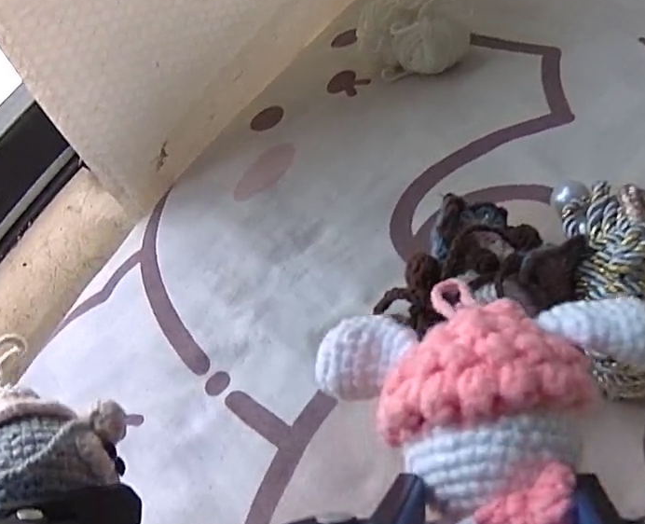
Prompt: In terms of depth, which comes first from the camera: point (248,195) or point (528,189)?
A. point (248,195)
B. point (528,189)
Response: B.

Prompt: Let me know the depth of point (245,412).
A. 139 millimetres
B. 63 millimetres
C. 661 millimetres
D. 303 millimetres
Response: D.

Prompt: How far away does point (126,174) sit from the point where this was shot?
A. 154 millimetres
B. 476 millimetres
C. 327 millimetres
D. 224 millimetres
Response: B.

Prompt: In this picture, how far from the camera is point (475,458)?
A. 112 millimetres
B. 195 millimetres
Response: A.

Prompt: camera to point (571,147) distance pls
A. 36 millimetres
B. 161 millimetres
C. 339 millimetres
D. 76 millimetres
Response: C.

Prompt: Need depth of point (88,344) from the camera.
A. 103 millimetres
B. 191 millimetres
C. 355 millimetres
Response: C.

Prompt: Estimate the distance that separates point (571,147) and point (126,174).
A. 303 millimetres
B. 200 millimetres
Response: A.

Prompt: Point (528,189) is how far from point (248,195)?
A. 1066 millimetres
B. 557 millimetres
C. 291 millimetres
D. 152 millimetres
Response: D.

